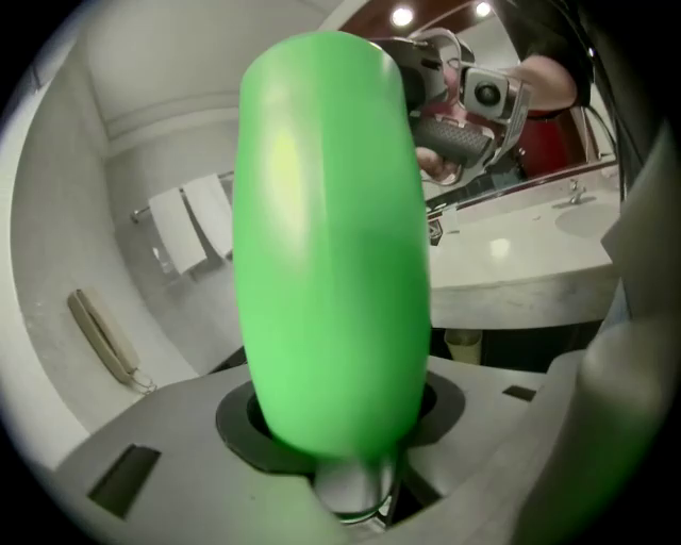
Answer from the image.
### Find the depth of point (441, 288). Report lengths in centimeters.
49.9 cm

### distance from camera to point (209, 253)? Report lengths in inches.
23.7 in

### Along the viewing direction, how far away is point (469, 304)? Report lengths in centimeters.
44.8 cm

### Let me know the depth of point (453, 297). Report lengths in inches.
18.9 in

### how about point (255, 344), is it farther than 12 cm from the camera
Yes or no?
No

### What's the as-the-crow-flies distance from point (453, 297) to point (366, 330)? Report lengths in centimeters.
59.5 cm

